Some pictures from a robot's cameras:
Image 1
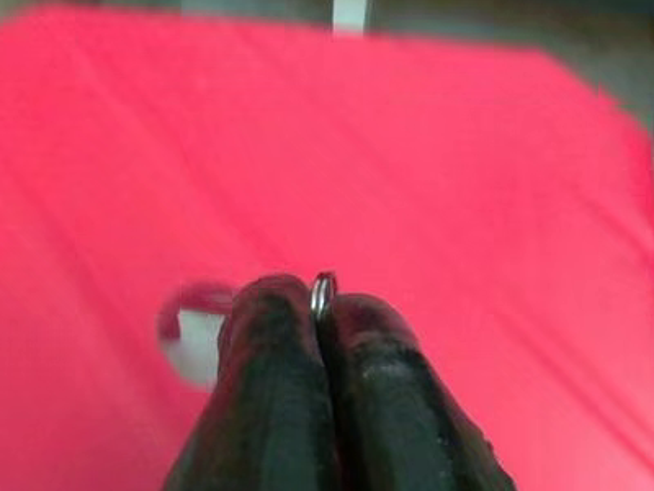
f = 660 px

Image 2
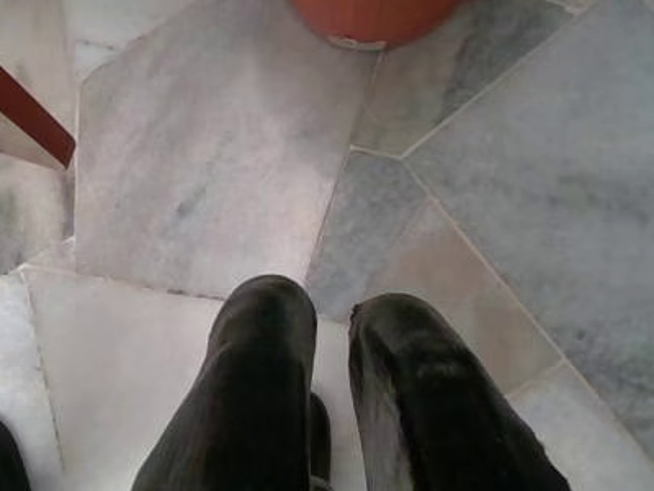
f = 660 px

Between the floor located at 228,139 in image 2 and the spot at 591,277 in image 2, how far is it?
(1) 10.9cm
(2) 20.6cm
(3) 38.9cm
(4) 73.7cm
3

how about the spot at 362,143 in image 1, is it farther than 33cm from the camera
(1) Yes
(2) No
2

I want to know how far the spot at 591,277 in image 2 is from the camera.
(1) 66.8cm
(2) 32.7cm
1

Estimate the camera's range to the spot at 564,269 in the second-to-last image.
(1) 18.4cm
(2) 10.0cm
1

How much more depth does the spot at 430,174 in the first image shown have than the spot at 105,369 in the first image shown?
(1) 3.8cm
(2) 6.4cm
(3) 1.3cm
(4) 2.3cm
1

